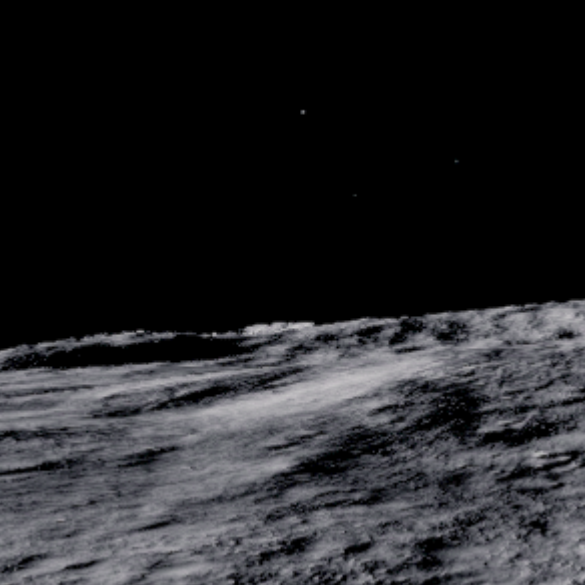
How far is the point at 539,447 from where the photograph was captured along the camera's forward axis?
1682cm

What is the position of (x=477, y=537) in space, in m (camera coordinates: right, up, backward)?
(3.03, -4.05, -9.79)

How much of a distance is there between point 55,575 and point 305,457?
9.86 meters

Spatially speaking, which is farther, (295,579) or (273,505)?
(273,505)

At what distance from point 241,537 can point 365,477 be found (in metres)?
5.32

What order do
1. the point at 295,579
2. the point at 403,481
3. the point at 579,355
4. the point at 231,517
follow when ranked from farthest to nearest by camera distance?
the point at 579,355
the point at 403,481
the point at 231,517
the point at 295,579

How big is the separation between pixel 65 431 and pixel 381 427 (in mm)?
13323

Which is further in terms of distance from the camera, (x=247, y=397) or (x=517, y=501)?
(x=247, y=397)

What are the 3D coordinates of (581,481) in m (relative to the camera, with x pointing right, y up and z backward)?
(6.40, -4.24, -13.30)

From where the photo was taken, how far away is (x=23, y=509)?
1307 cm

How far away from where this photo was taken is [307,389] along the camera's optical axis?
36106mm

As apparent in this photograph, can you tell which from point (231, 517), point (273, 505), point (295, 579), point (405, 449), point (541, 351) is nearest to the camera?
point (295, 579)

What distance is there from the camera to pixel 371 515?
1155 centimetres

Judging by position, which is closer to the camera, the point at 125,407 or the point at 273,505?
the point at 273,505

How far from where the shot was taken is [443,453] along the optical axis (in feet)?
55.7

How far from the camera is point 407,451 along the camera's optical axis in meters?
17.6

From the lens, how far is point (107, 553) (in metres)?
9.68

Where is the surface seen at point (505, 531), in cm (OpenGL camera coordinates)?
(357, -405, -1001)

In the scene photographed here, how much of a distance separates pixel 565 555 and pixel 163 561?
5.91 meters

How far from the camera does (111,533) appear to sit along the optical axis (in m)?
11.0

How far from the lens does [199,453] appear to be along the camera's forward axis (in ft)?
63.2

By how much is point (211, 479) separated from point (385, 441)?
6.12m

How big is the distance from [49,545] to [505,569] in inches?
287
